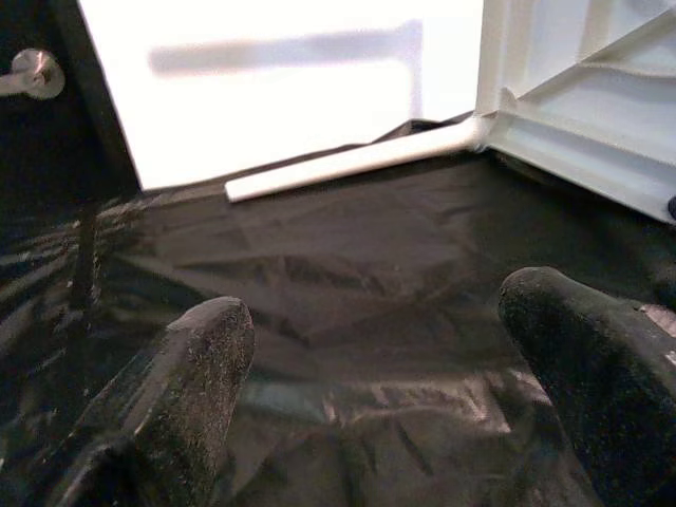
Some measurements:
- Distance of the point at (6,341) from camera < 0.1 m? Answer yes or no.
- no
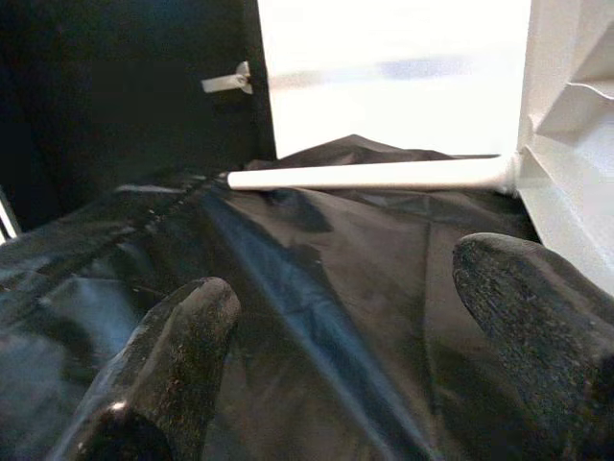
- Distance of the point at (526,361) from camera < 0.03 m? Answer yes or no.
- no
